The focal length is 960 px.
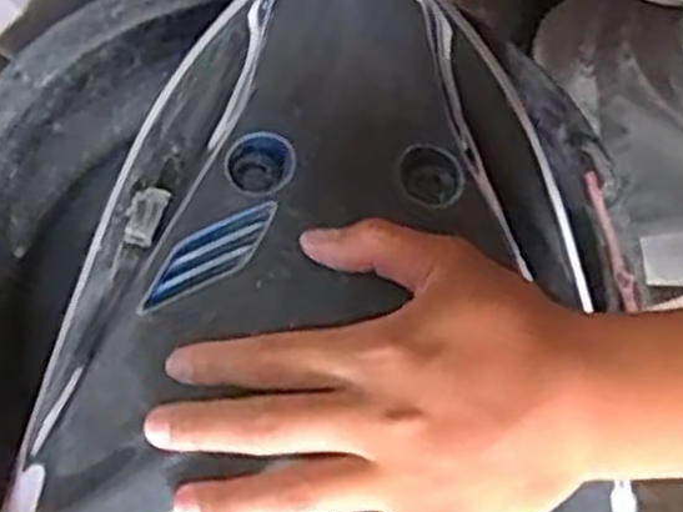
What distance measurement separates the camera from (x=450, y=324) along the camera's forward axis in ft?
1.173

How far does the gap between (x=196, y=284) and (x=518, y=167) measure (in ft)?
0.517

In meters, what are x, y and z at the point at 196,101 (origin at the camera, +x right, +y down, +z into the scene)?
(-0.065, -0.069, 0.426)

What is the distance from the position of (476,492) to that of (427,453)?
0.027 metres

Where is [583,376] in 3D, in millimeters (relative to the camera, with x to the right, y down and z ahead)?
(87, 43, 352)

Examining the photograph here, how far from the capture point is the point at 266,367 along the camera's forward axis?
0.353 metres

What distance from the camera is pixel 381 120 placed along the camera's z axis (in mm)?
426

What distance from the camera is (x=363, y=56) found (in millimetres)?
431

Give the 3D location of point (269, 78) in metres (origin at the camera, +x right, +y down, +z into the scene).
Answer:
(-0.033, -0.080, 0.426)

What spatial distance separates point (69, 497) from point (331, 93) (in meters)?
0.203

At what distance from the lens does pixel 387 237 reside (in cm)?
37.7

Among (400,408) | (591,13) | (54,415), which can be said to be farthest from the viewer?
(591,13)

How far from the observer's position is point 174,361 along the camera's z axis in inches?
14.69

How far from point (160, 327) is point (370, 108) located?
0.134m

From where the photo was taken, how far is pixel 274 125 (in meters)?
0.414

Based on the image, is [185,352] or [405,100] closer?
[185,352]

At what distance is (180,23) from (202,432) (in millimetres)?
214

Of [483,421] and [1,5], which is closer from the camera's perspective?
[483,421]

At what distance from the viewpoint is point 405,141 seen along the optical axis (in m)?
0.426

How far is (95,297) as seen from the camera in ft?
1.317

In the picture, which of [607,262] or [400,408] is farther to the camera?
[607,262]

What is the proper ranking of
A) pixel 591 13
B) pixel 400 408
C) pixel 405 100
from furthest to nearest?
pixel 591 13 > pixel 405 100 > pixel 400 408

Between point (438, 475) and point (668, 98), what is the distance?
0.281m
